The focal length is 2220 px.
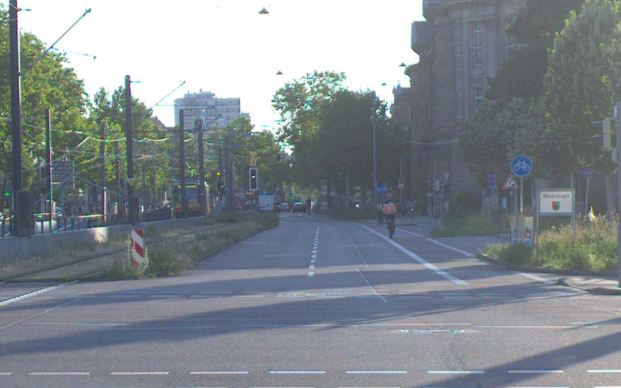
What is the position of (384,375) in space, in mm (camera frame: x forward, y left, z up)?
(19798, -657, -1607)

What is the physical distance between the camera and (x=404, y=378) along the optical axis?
19363mm

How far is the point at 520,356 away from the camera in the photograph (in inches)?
869

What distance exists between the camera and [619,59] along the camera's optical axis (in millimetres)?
68728

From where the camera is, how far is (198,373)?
20.0 metres

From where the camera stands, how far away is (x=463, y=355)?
2216 cm

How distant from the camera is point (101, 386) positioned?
61.2 ft

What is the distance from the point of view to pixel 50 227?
61738 millimetres

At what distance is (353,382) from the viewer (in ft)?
62.7

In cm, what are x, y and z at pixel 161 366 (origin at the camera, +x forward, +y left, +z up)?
(2095, 141, -162)

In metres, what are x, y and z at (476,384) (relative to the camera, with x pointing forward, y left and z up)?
(18.61, -1.40, -1.59)

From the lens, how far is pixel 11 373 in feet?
66.0
